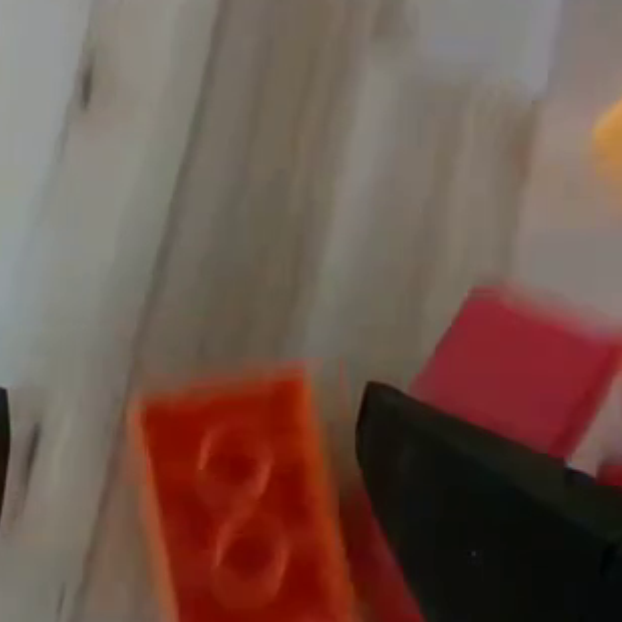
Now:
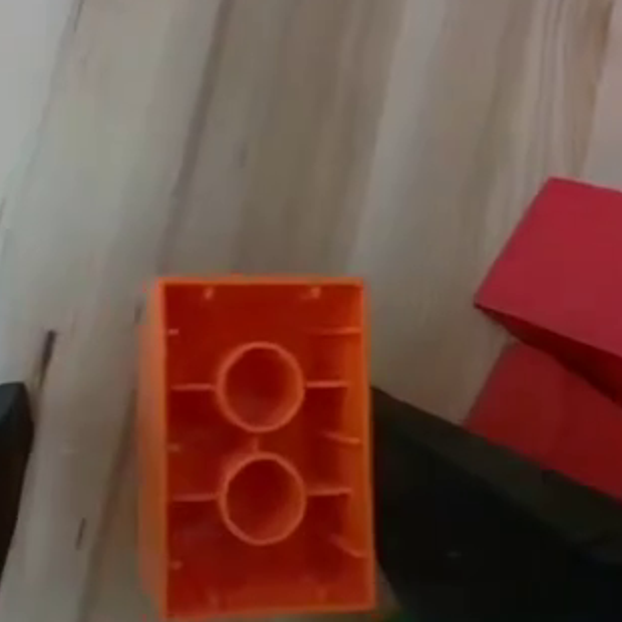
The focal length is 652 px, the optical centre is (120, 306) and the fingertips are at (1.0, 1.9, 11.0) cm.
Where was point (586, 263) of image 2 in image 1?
[505, 365]
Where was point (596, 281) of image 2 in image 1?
[513, 383]
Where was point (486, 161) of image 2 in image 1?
[424, 262]
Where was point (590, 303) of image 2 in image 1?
[507, 402]
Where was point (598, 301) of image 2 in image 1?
[514, 401]
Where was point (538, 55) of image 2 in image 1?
[470, 170]
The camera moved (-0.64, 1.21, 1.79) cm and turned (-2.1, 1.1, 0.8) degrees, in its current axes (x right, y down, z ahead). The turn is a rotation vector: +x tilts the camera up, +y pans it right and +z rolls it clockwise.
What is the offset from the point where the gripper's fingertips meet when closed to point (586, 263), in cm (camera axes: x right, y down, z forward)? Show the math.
Same point in image 1: (505, 365)
Lens distortion: small
With the camera's turn undone = (505, 365) rotated by (2.1, -1.1, -0.8) degrees = (488, 335)
Parallax in x = 488 - 586 = -98 px
Pixels from centre = 488 - 120 = 368 px
Depth = (focal length × move right - pixels from centre × move ahead) / parallax = (652 × (-0.64) - 368 × 1.79) / (-98) = (-417.28 - 658.72) / (-98) = -1076 / (-98) = 11.0 cm
Right of the camera = (x - centre x) × depth / focal length = (586 - 120) × 11.0 / 652 = 7.9 cm
Down from the camera = (y - centre y) × depth / focal length = (263 - 306) × 11.0 / 652 = -0.7 cm
Offset = (right, down, depth) - fingertips = (7.9, -0.7, 11.0) - (1.0, 1.9, 11.0) = (6.9, -2.6, 0.0) cm
Between the fingers? no
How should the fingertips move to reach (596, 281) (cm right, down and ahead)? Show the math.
Same point in image 1: (513, 383)
Lens distortion: small
With the camera's turn undone = (513, 383) rotated by (2.1, -1.1, -0.8) degrees = (496, 353)
Parallax in x = 496 - 596 = -100 px
Pixels from centre = 496 - 120 = 376 px
Depth = (focal length × move right - pixels from centre × move ahead) / parallax = (652 × (-0.64) - 376 × 1.79) / (-100) = (-417.28 - 673.04) / (-100) = -1090.32 / (-100) = 10.9 cm
Right of the camera = (x - centre x) × depth / focal length = (596 - 120) × 10.9 / 652 = 8.0 cm
Down from the camera = (y - centre y) × depth / focal length = (281 - 306) × 10.9 / 652 = -0.4 cm
Offset = (right, down, depth) - fingertips = (8.0, -0.4, 10.9) - (1.0, 1.9, 11.0) = (7.0, -2.3, -0.1) cm
Between the fingers? no
